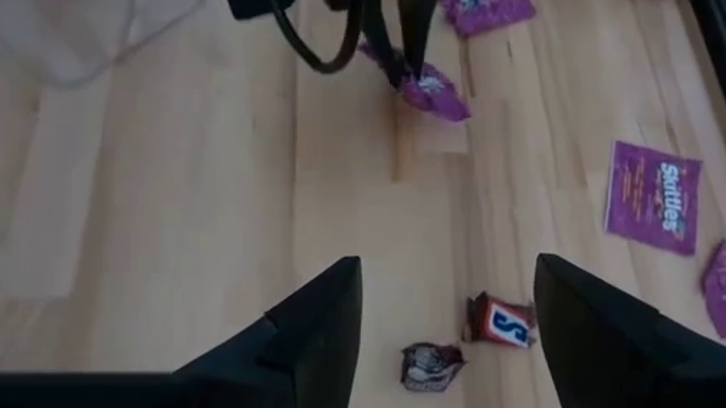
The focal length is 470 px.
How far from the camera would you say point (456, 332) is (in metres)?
0.318

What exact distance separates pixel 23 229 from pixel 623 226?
0.428 m

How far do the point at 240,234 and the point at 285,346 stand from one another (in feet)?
0.901

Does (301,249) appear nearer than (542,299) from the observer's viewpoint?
No

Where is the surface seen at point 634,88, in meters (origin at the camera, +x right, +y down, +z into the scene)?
(0.244, -0.104, 0.401)

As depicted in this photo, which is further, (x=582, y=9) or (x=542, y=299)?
(x=582, y=9)

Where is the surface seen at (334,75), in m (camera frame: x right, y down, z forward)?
(-0.023, -0.105, 0.381)

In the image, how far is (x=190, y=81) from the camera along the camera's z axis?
1.212 feet

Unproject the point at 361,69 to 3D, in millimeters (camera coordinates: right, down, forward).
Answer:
(-1, -111, 385)

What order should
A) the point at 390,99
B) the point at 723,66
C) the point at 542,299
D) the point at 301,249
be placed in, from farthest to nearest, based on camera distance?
the point at 723,66 → the point at 390,99 → the point at 301,249 → the point at 542,299

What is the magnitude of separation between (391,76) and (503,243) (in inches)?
5.75

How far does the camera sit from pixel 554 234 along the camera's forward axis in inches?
13.68

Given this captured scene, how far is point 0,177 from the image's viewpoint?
0.333m

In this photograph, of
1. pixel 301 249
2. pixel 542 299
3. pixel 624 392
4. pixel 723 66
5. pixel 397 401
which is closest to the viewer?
pixel 624 392

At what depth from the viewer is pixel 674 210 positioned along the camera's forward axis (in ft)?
1.165

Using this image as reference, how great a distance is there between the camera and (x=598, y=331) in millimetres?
72

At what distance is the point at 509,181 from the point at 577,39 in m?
0.166

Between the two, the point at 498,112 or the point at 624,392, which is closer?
the point at 624,392

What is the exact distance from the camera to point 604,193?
36.3cm

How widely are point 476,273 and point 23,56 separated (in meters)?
0.376

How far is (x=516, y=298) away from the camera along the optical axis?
329 mm

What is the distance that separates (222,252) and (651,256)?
32.0 centimetres

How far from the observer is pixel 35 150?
34.2 cm
